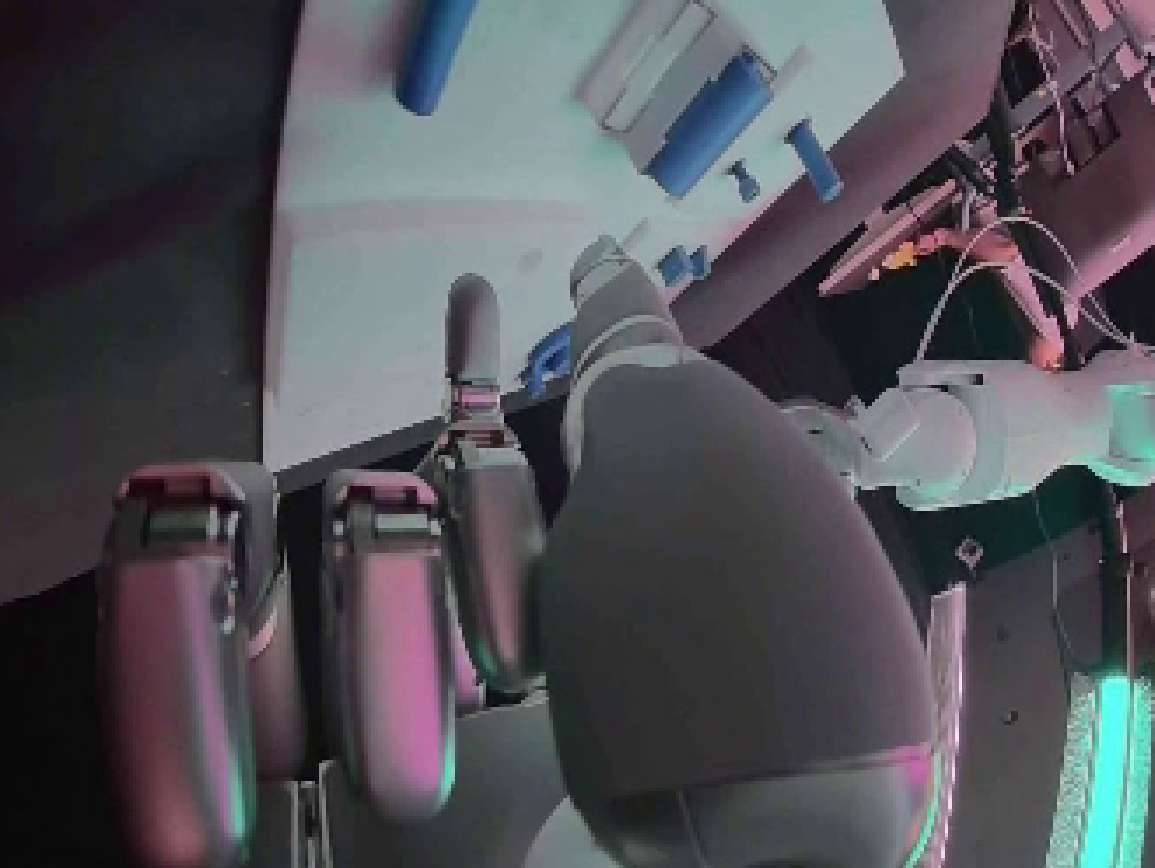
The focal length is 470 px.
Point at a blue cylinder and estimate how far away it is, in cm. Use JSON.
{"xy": [736, 92], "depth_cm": 16.2}
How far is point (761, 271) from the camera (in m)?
0.58
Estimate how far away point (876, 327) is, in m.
2.25
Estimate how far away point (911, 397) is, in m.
0.36
